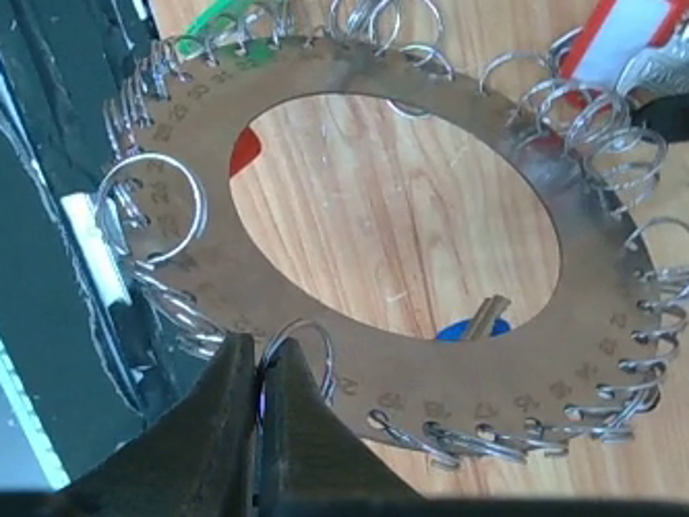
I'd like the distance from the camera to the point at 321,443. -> 9.4 centimetres.
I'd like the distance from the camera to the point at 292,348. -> 13.8 centimetres.
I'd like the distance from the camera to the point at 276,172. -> 28.0 centimetres.
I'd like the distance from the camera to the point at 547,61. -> 24.4 centimetres.
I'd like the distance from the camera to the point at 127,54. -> 27.3 centimetres.
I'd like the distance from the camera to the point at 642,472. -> 30.2 centimetres.
